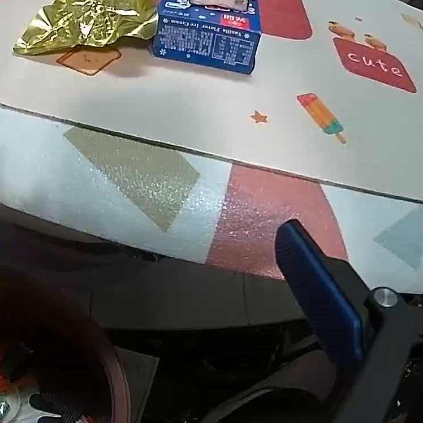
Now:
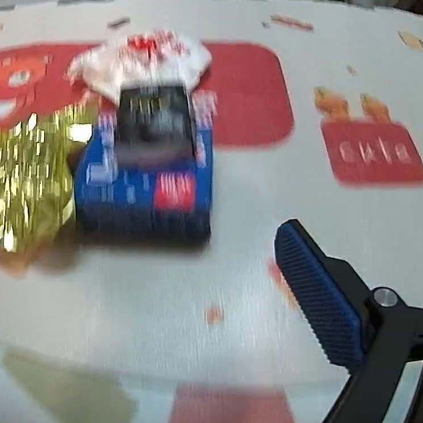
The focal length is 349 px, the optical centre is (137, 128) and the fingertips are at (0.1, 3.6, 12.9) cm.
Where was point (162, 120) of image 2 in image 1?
out of view
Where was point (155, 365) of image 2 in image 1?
[211, 144]
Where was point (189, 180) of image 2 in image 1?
[245, 19]
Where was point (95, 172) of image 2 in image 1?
[172, 4]
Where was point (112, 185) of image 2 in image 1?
[187, 11]
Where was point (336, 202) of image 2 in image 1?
[346, 79]
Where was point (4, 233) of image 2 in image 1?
[86, 38]
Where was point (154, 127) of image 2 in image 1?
out of view
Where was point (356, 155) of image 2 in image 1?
[360, 61]
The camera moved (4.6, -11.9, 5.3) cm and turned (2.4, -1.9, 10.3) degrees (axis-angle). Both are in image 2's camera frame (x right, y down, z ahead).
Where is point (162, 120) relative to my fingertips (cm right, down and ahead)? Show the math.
Same point in image 1: out of view, so can't triangulate
Depth by eye ≈ 21.9 cm
Right of the camera = (x - centre x) * depth / focal length = (162 - 137) * 21.9 / 349 = 1.6 cm
Down from the camera = (y - centre y) * depth / focal length = (120 - 128) * 21.9 / 349 = -0.5 cm
From the fingertips = (right, down, depth) - fingertips = (1.6, -0.5, 21.9) - (0.1, 3.6, 12.9) = (1.5, -4.1, 9.0) cm
Is that point where the fingertips would close? no
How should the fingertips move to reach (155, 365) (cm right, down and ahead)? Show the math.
Same point in image 1: (211, 144)
Lens distortion: too large to triangulate
Depth by eye ≈ 15.7 cm
Right of the camera ≈ 1.0 cm
Down from the camera ≈ 12.8 cm
From the fingertips = (right, down, depth) - fingertips = (1.0, 12.8, 15.7) - (0.1, 3.6, 12.9) = (0.9, 9.2, 2.8) cm
Is that point where the fingertips would close? no
